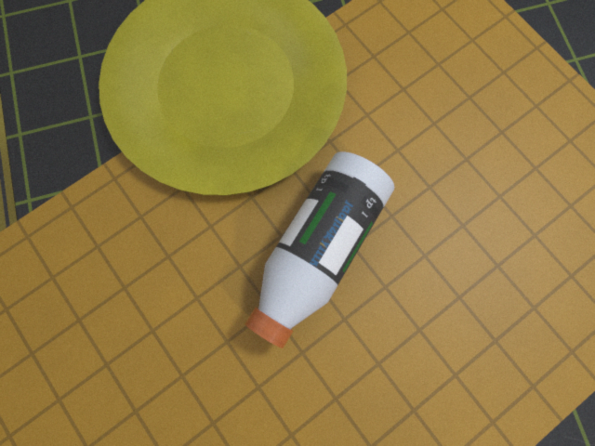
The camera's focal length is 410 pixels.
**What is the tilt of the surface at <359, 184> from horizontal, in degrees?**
6

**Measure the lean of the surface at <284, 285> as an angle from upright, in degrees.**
63

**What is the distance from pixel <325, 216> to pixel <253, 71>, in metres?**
0.153

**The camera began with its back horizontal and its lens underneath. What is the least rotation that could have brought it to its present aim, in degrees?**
13

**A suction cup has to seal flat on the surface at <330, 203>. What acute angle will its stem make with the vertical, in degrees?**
16

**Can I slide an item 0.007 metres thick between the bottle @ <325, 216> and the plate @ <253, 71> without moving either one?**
yes

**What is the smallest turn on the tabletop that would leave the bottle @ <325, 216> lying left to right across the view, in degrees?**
58

